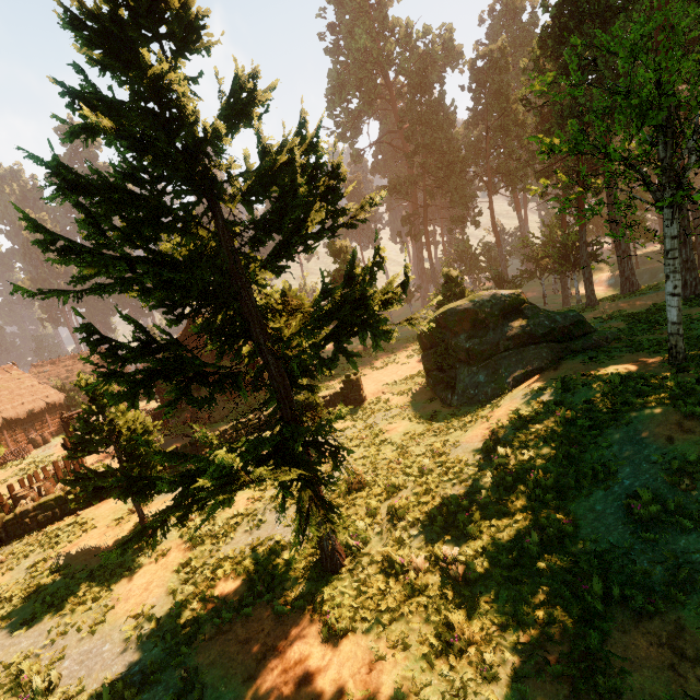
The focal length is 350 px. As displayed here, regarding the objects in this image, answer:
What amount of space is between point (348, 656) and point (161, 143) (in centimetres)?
1034

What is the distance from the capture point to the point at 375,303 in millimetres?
6477

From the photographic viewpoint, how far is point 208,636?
8.52 m

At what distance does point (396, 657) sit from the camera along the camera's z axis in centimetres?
699

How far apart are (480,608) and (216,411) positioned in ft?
75.5

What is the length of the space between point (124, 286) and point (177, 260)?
1.32 meters

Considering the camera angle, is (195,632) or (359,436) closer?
(195,632)

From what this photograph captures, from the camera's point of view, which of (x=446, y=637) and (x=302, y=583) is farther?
(x=302, y=583)

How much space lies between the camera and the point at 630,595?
6117 mm

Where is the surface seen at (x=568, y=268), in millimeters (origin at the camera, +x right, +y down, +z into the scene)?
(21177, -7908, 33969)

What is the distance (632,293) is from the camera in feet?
86.1

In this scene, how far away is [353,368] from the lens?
6574 mm

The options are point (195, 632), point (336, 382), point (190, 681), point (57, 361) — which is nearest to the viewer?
point (190, 681)

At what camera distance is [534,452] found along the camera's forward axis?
34.6 feet

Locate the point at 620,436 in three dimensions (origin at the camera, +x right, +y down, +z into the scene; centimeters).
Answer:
(729, 234, 942)

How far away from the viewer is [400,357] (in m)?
31.1

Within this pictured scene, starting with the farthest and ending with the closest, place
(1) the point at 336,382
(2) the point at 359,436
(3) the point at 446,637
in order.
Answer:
(1) the point at 336,382
(2) the point at 359,436
(3) the point at 446,637

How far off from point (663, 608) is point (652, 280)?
46.3 metres

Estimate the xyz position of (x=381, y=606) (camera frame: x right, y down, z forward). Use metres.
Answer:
(0.72, 5.95, 8.12)

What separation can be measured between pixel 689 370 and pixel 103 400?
18.6 metres

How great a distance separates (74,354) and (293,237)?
214 feet

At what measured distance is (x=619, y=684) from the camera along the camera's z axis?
5.20 m

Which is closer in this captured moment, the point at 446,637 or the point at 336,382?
the point at 446,637
